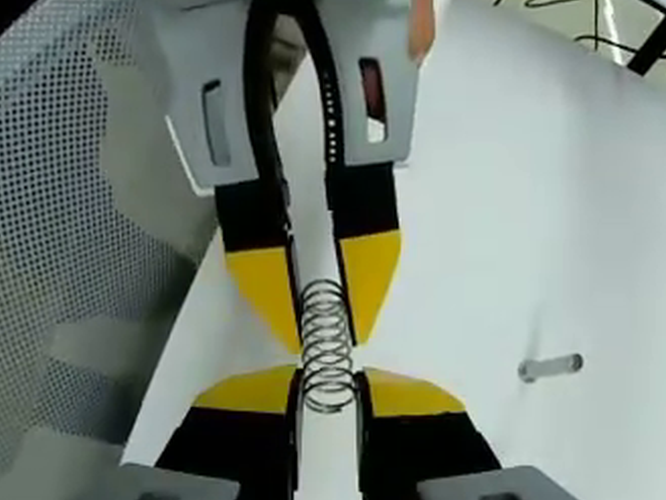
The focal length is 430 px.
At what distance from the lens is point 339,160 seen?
133 millimetres

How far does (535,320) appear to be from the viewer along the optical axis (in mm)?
290

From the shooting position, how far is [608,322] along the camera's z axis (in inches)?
11.60

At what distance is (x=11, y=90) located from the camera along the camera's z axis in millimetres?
153

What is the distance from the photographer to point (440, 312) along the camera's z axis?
28.5cm

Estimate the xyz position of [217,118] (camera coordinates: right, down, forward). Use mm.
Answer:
(-36, -40, 126)

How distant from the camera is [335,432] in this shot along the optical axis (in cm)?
25.2

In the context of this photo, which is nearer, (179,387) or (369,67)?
(369,67)

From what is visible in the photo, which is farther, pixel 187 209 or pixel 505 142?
pixel 505 142

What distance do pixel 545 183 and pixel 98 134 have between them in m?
0.34

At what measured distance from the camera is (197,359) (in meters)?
0.26

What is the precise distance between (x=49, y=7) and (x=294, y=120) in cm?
20.6

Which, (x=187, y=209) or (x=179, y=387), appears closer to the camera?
(x=179, y=387)

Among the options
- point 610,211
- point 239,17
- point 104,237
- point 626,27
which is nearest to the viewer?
point 239,17

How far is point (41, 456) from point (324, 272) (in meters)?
0.23

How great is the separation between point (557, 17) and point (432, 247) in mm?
1689

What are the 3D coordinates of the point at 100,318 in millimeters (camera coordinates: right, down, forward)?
(-149, 50, 248)

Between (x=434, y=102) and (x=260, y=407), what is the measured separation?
12.51 inches

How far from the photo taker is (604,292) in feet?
1.00

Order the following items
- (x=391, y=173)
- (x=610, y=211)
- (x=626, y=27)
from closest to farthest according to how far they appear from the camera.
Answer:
(x=391, y=173) → (x=610, y=211) → (x=626, y=27)

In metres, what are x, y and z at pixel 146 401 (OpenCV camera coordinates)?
(-0.116, 0.100, 0.243)

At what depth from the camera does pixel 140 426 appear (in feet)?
0.78
